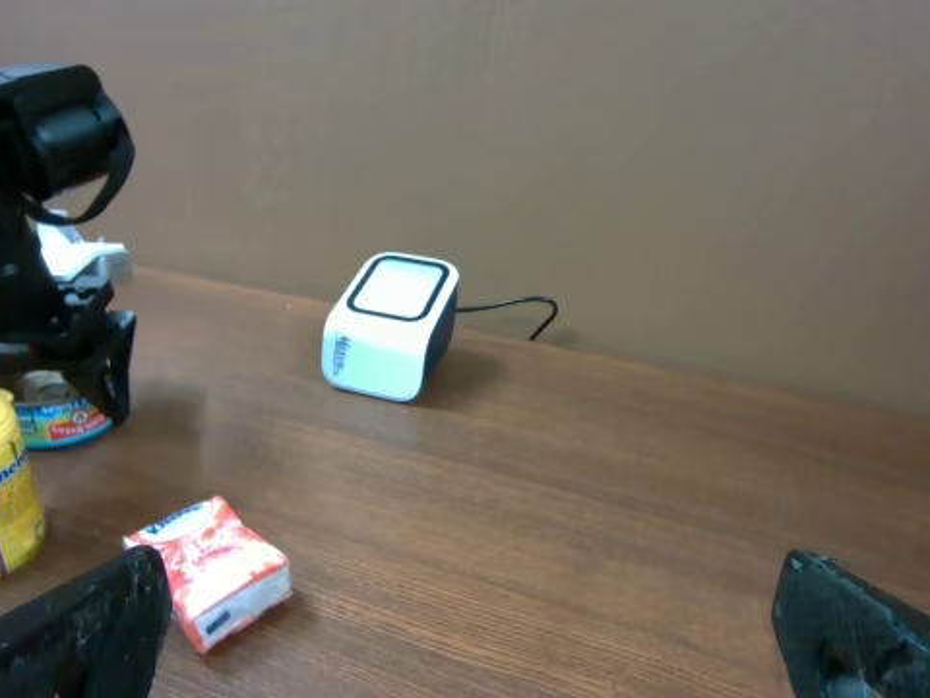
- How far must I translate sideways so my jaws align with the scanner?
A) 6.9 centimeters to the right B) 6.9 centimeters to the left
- B
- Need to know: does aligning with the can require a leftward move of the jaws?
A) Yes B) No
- A
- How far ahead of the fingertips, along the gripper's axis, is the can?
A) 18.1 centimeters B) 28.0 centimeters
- B
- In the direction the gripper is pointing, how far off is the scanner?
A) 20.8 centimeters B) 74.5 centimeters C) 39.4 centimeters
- C
